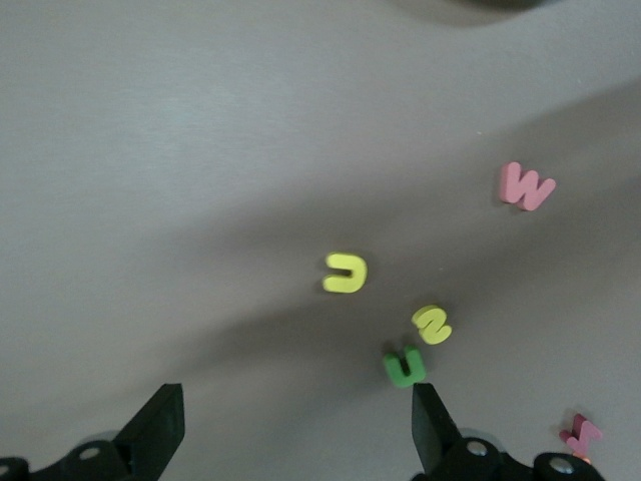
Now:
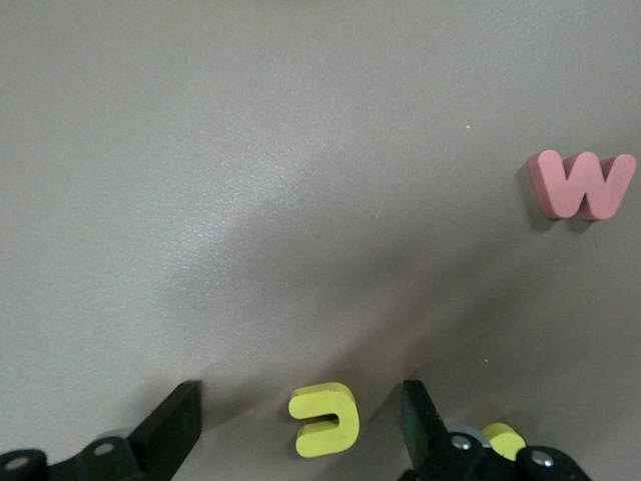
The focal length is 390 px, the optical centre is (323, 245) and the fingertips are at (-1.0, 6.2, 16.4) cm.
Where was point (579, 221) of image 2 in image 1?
[516, 208]
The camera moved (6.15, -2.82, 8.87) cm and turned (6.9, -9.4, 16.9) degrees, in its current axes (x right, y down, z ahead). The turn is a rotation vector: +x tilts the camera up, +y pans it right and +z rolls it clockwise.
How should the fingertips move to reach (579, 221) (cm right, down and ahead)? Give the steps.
In image 1: (516, 208)
Lens distortion: small
Without the rotation = (516, 208) rotated by (-6.9, 9.4, -16.9) degrees = (585, 184)
Parallax in y = 184 - 221 = -37 px
Pixels from centre = 184 - 245 = -61 px
Depth = (focal length · move down - pixels from centre · move ahead) / parallax = (390 · (-2.82) - (-61) · 8.87) / (-37) = (-1099.8 - (-541.07)) / (-37) = -558.73 / (-37) = 15.1 cm
Right of the camera = (x - centre x) · depth / focal length = (579 - 323) · 15.1 / 390 = 9.9 cm
Down from the camera = (y - centre y) · depth / focal length = (221 - 245) · 15.1 / 390 = -0.9 cm
Offset = (right, down, depth) - fingertips = (9.9, -0.9, 15.1) - (-1.0, 6.2, 16.4) = (10.9, -7.1, -1.3) cm
Between the fingers? no
